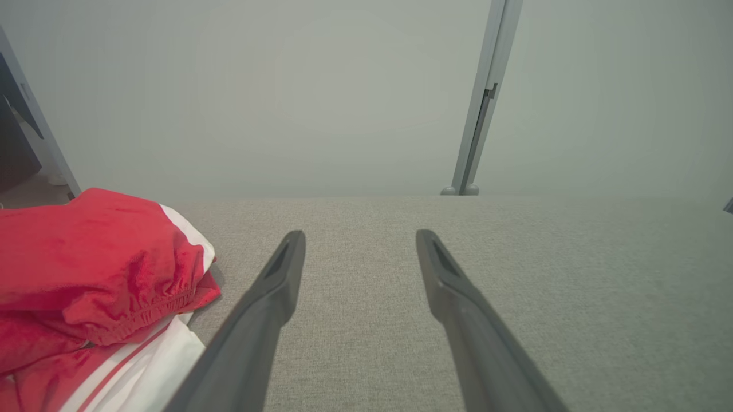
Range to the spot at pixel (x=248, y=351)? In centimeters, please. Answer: 6.3 cm
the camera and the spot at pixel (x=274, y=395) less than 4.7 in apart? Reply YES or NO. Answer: NO
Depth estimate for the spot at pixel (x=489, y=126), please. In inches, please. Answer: 28.2 in
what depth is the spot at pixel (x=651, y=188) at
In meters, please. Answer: 0.843 m
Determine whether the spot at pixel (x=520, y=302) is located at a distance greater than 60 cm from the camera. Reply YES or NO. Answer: NO
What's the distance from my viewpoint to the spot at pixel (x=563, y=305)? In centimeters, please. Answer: 26.7 cm
